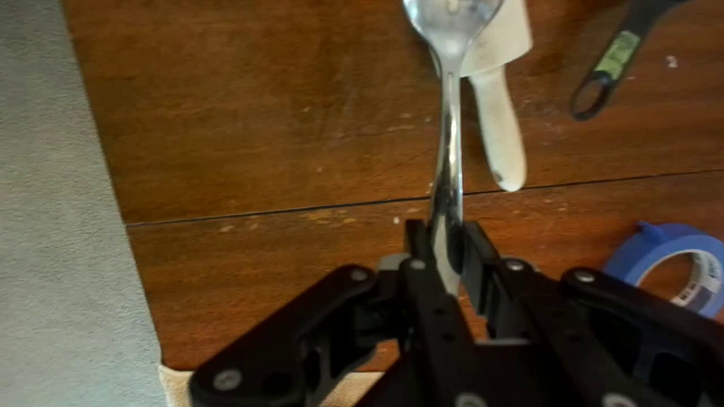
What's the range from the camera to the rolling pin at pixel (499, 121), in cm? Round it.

27 centimeters

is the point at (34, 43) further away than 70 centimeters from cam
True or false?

true

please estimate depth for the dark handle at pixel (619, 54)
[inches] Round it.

10 inches

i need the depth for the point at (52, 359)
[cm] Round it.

126 centimeters

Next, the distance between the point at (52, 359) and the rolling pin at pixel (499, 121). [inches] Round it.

60 inches

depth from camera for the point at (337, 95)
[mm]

292 millimeters

